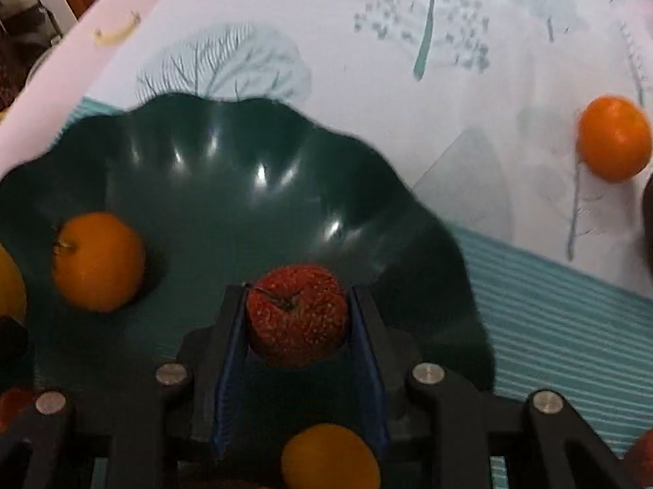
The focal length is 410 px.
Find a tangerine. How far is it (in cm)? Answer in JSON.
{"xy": [96, 262], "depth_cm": 13.2}
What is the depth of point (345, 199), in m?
0.16
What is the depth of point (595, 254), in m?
0.16
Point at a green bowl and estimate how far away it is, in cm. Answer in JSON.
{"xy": [229, 160], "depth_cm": 17.0}
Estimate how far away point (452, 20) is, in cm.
22.4
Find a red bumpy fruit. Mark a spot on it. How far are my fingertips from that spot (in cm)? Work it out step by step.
Where the fingertips would meet: pixel (301, 303), depth ≈ 12.9 cm
Red bumpy fruit: pixel (296, 321), depth ≈ 10.7 cm
Ahead = object depth - fingertip depth = 10.7 - 12.9 = -2.2 cm
Right of the fingertips ≈ -0.2 cm
Down from the fingertips ≈ -0.1 cm
Total distance = sqrt(ahead^2 + right^2 + down^2) = sqrt((-2.2)^2 + (-0.2)^2 + (-0.1)^2) = 2.2 cm
